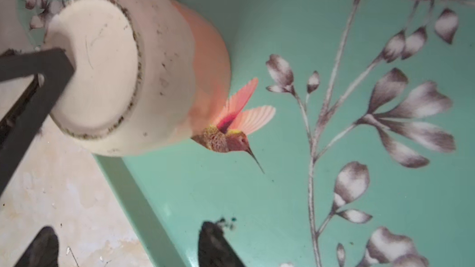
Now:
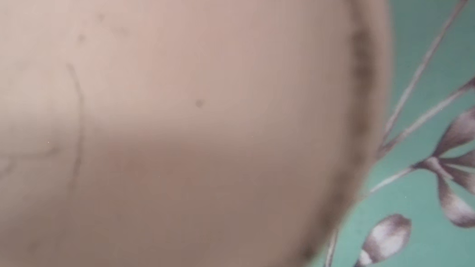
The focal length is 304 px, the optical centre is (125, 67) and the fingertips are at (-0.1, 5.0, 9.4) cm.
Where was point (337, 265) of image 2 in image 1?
[319, 207]
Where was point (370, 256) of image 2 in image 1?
[343, 198]
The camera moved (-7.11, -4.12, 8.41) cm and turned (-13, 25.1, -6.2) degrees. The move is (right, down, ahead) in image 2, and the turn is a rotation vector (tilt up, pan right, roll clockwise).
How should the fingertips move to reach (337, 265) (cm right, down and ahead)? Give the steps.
Match in image 1: (319, 207)
Lens distortion: small
Corrected for the turn = (319, 207) rotated by (13, -25.1, 6.2) degrees = (149, 126)
Disparity in x = 149 - 337 = -188 px
Pixels from centre = 149 - 125 = 24 px
Depth = (focal length * move right - pixels from centre * move ahead) / disparity = (304 * (-7.11) - 24 * 8.41) / (-188) = (-2161.44 - 201.84) / (-188) = -2363.28 / (-188) = 12.6 cm
Right of the camera ≈ 8.8 cm
Down from the camera ≈ 7.7 cm
Offset = (right, down, depth) - fingertips = (8.8, 7.7, 12.6) - (-0.1, 5.0, 9.4) = (8.9, 2.7, 3.2) cm
Between the fingers? no
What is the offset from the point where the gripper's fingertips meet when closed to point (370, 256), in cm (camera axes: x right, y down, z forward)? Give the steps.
Match in image 1: (343, 198)
Lens distortion: small
Corrected for the turn = (343, 198) rotated by (13, -25.1, 6.2) degrees = (166, 119)
Disparity in x = 166 - 370 = -204 px
Pixels from centre = 166 - 125 = 41 px
Depth = (focal length * move right - pixels from centre * move ahead) / disparity = (304 * (-7.11) - 41 * 8.41) / (-204) = (-2161.44 - 344.81) / (-204) = -2506.25 / (-204) = 12.3 cm
Right of the camera ≈ 10.0 cm
Down from the camera ≈ 7.2 cm
Offset = (right, down, depth) - fingertips = (10.0, 7.2, 12.3) - (-0.1, 5.0, 9.4) = (10.1, 2.2, 2.9) cm
Between the fingers? no
